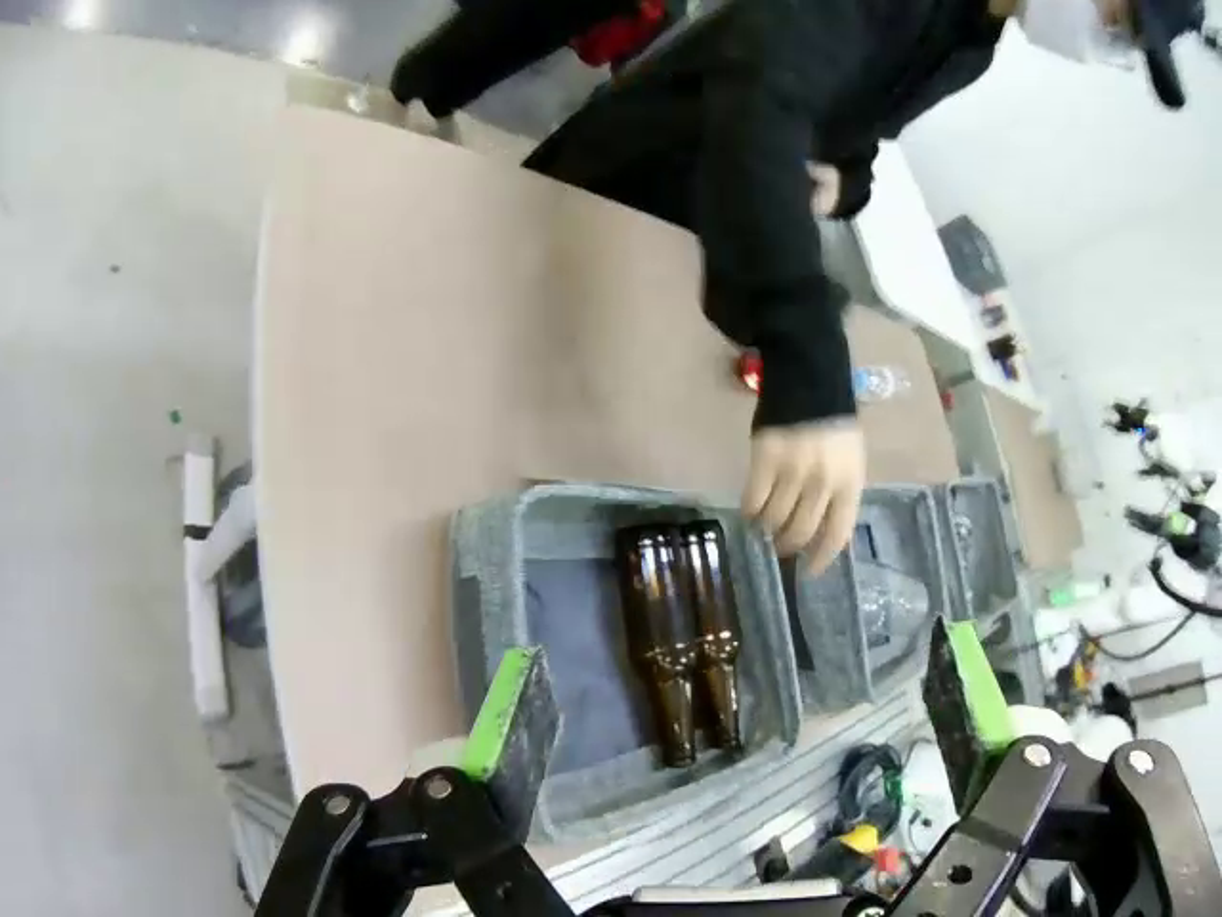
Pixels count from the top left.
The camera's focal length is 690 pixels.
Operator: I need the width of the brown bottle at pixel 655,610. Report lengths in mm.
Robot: 51 mm, roughly.
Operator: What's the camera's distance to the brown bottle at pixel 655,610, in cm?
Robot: Around 52.1 cm.
